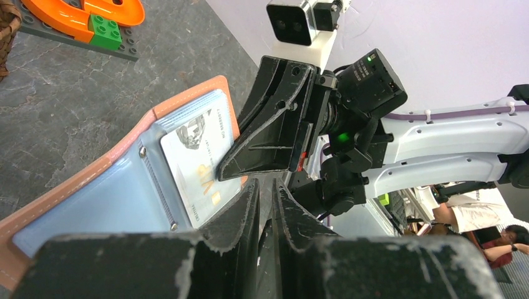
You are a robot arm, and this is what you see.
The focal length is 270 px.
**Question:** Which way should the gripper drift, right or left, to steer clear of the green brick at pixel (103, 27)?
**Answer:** Right

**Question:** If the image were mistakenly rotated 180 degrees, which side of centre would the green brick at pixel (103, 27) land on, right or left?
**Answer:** Right

